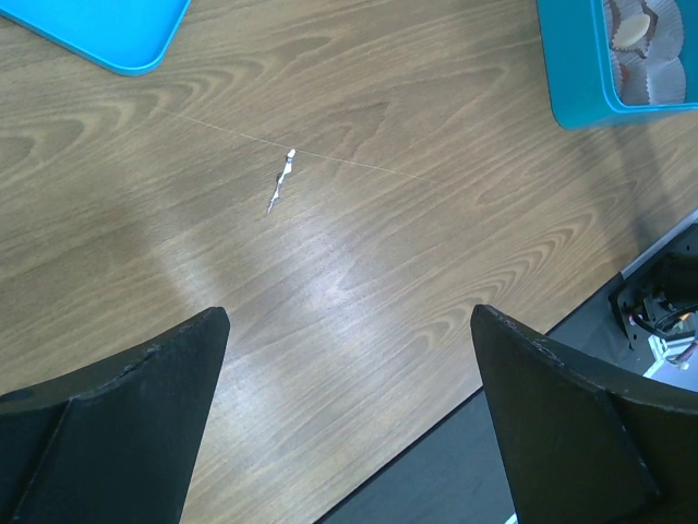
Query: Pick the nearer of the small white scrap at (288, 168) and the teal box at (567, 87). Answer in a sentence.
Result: Of the teal box at (567, 87) and the small white scrap at (288, 168), the one nearer the lens is the small white scrap.
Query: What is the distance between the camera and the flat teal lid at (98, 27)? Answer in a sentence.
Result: Seen from the camera, the flat teal lid at (98, 27) lies at a depth of 24.4 centimeters.
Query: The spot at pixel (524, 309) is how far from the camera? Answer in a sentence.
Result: The spot at pixel (524, 309) lies at roughly 39.4 centimeters from the camera.
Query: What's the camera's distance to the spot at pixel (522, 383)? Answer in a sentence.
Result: The distance between the lens and the spot at pixel (522, 383) is 10.6 centimeters.
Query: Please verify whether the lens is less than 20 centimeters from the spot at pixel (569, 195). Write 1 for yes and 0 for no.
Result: 0
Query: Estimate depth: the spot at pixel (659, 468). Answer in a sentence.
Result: The camera sees the spot at pixel (659, 468) at a depth of 6.0 centimeters.
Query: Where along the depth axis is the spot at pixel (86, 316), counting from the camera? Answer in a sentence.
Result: The depth of the spot at pixel (86, 316) is 24.0 centimeters.
